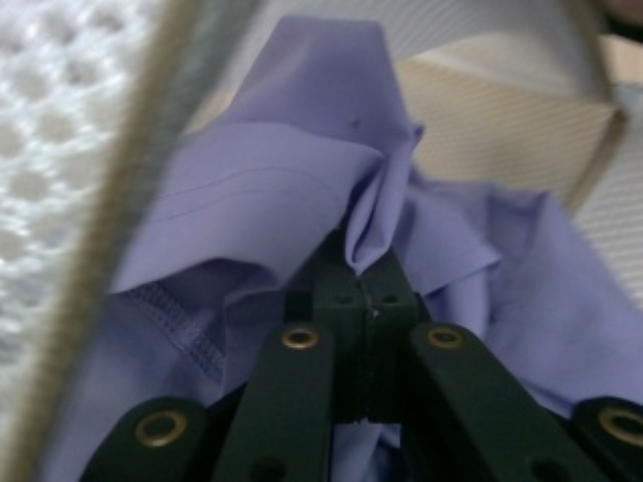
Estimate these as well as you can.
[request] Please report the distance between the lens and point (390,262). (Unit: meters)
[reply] 0.099 m
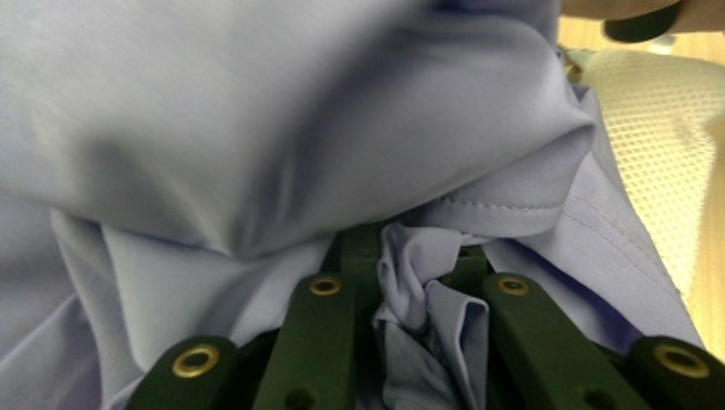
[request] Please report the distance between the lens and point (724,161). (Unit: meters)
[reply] 0.210 m
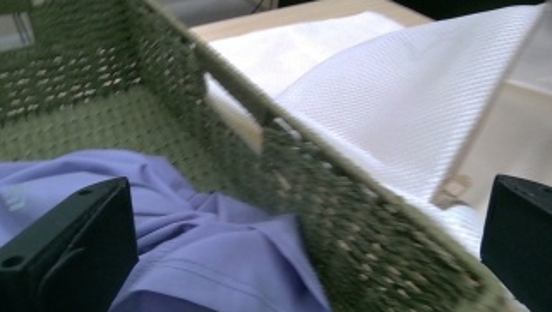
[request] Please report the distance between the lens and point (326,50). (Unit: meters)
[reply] 0.534 m
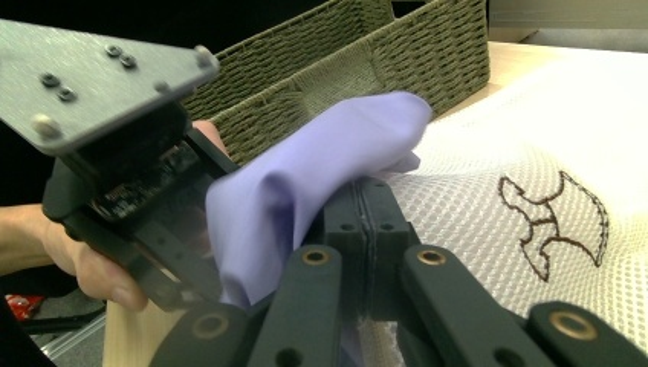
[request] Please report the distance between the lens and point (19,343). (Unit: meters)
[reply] 0.409 m
